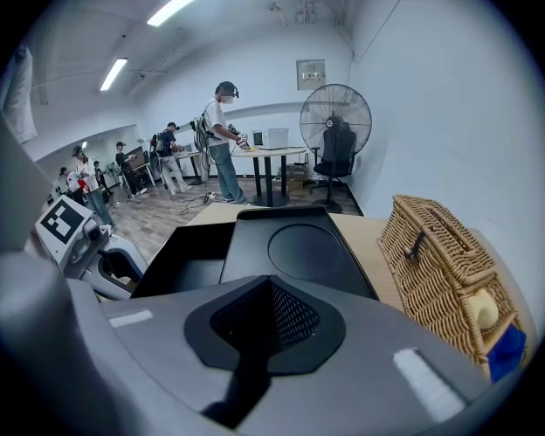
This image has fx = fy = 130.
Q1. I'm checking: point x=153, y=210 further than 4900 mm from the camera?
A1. no

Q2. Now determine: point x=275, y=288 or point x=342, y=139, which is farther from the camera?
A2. point x=342, y=139

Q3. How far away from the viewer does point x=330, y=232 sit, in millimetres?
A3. approx. 161 mm

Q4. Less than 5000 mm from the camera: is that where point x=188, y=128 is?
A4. yes

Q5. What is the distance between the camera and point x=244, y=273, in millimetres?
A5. approx. 125 mm

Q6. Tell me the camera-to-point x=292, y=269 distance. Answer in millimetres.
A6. approx. 126 mm

